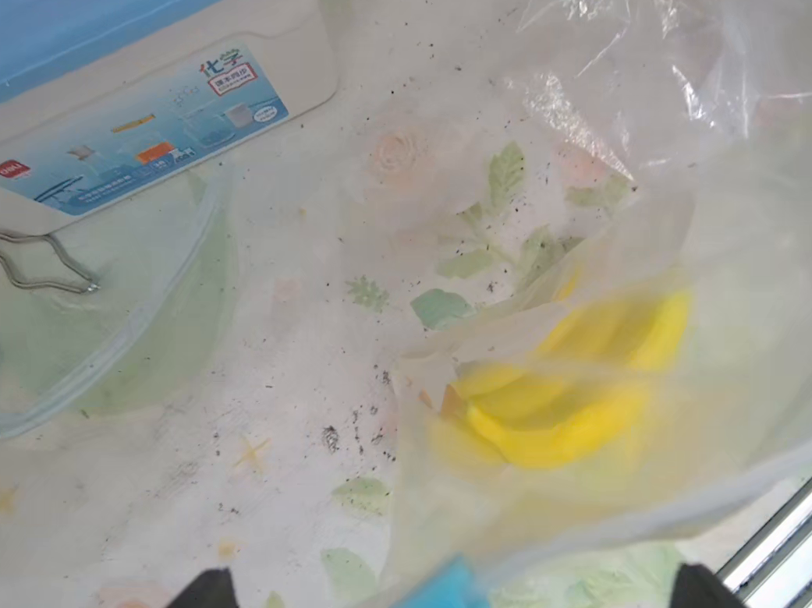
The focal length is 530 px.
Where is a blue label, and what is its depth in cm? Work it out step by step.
Location: (196, 110)
Edges: (16, 192), (266, 77)
Size in pixels = sqrt((266 - 16)**2 + (192 - 77)**2) = 275 px
Physical size ~ 18.2 cm
Depth = focal length * physical size / size in pixels = 530 * 18.2 / 275 = 35.1 cm
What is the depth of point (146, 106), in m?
0.34
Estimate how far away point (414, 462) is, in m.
0.39
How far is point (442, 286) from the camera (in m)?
0.41
